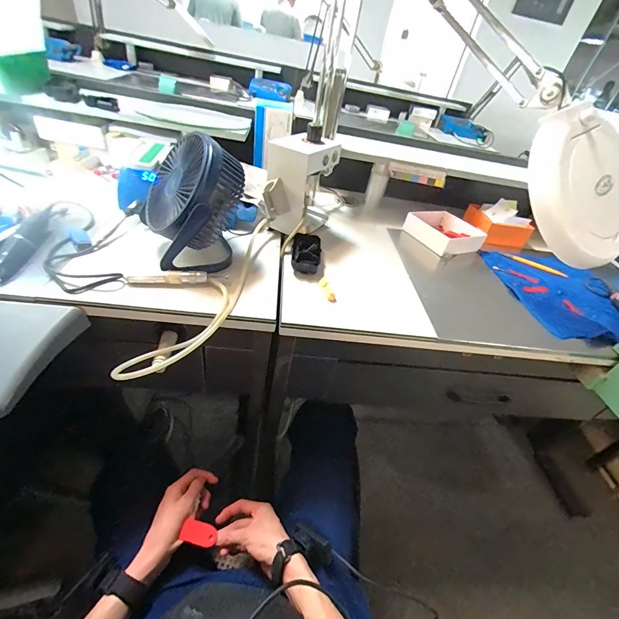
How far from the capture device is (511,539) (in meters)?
1.04

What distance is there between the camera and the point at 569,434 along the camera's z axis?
50.06 inches

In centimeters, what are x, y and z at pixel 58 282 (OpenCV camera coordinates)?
(-34.0, -3.6, 44.1)

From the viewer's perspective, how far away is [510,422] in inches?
54.90

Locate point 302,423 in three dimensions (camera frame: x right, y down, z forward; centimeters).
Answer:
(-1.5, 26.0, 74.1)

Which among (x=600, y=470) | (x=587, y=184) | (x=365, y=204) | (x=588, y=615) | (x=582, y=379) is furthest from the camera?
(x=600, y=470)

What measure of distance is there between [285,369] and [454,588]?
0.90m

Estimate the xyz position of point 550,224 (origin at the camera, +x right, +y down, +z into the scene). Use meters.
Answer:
(0.337, -0.119, 0.456)

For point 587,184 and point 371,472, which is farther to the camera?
point 371,472

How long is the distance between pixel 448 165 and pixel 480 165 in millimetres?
71

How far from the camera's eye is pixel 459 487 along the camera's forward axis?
1170 millimetres

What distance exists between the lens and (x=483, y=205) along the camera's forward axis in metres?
0.83

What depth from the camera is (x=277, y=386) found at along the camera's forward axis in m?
0.57

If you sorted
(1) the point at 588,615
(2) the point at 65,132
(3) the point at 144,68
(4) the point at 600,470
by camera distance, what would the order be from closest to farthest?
(2) the point at 65,132, (1) the point at 588,615, (4) the point at 600,470, (3) the point at 144,68

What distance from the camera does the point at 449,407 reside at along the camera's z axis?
4.485 feet

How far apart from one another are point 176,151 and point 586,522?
1674mm

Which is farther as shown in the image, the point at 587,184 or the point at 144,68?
the point at 144,68

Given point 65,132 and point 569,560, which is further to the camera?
point 569,560

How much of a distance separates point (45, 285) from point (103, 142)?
44.1 cm

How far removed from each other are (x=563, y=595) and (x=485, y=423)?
0.57 m

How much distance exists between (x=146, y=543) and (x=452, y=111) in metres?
2.57

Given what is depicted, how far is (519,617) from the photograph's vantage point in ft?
3.01

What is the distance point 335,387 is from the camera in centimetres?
60.2
